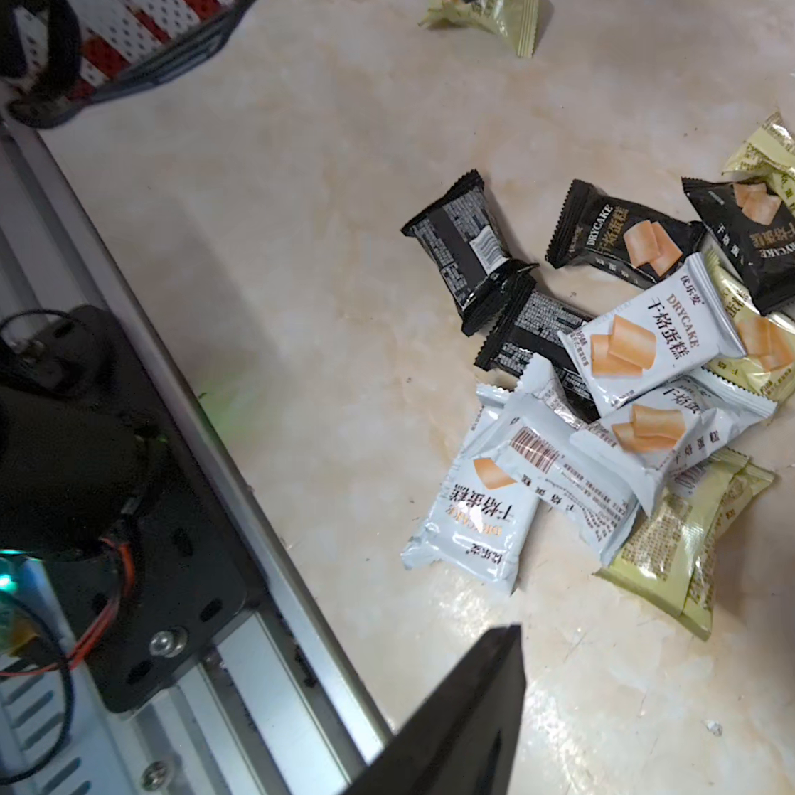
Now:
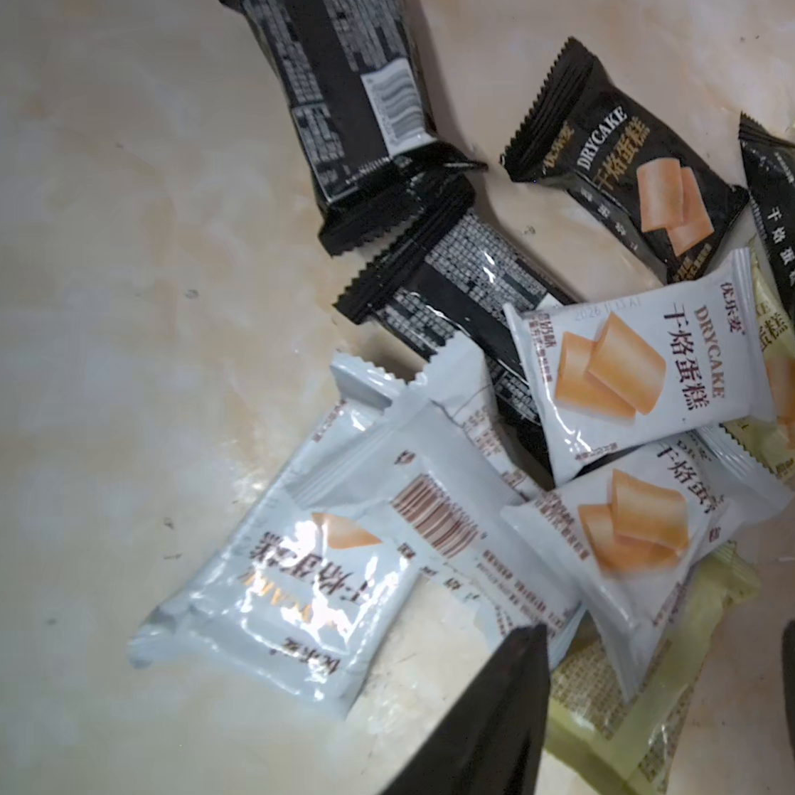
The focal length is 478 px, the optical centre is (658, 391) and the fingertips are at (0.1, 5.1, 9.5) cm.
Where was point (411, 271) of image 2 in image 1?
[508, 332]
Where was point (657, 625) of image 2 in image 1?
[659, 470]
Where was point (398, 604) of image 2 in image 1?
[529, 519]
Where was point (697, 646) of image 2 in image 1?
[713, 508]
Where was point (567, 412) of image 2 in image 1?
[601, 380]
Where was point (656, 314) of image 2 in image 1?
[643, 308]
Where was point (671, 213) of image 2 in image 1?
[650, 252]
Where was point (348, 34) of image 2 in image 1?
[461, 225]
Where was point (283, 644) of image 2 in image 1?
[472, 547]
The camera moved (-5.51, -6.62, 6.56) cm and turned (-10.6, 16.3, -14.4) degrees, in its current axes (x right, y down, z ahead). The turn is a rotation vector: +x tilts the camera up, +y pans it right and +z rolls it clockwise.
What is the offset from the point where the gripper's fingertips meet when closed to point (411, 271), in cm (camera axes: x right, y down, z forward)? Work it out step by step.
Match in image 1: (508, 332)
Lens distortion: small
Without the rotation = (508, 332) rotated by (10.6, -16.3, 14.4) degrees = (364, 161)
Parallax in y = 161 - 271 = -110 px
Pixels from centre = 161 - 391 = -230 px
Depth = (focal length * move down - pixels from centre * move ahead) / parallax = (478 * (-6.62) - (-230) * 6.56) / (-110) = (-3164.36 - (-1508.8)) / (-110) = -1655.56 / (-110) = 15.1 cm
Right of the camera ~ -7.9 cm
Down from the camera ~ -3.5 cm
Offset = (right, down, depth) - fingertips = (-7.9, -3.5, 15.1) - (0.1, 5.1, 9.5) = (-8.0, -8.6, 5.6) cm
Between the fingers? no
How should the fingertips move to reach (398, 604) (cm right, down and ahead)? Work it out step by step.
Match in image 1: (529, 519)
Lens distortion: small
Without the rotation = (529, 519) rotated by (10.6, -16.3, 14.4) degrees = (352, 381)
Parallax in y = 381 - 604 = -223 px
Pixels from centre = 381 - 391 = -10 px
Depth = (focal length * move down - pixels from centre * move ahead) / parallax = (478 * (-6.62) - (-10) * 6.56) / (-223) = (-3164.36 - (-65.6)) / (-223) = -3098.76 / (-223) = 13.9 cm
Right of the camera ~ -7.6 cm
Down from the camera ~ 5.8 cm
Offset = (right, down, depth) - fingertips = (-7.6, 5.8, 13.9) - (0.1, 5.1, 9.5) = (-7.7, 0.7, 4.4) cm
Between the fingers? no
